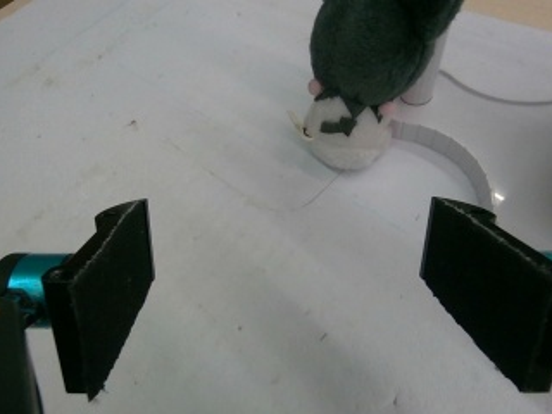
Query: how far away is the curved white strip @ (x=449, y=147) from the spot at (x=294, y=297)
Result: Around 133 mm, point to point.
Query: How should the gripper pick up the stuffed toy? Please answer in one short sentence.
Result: Close the jaws gently around its soft body and lift it slowly.
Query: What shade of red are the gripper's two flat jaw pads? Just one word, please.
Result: Black
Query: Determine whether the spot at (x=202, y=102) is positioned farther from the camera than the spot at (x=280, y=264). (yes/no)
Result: yes
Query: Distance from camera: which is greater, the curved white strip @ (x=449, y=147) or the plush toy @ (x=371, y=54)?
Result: The curved white strip is the farther one.
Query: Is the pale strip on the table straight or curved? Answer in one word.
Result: Curved
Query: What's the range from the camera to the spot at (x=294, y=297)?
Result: Approximately 207 mm.
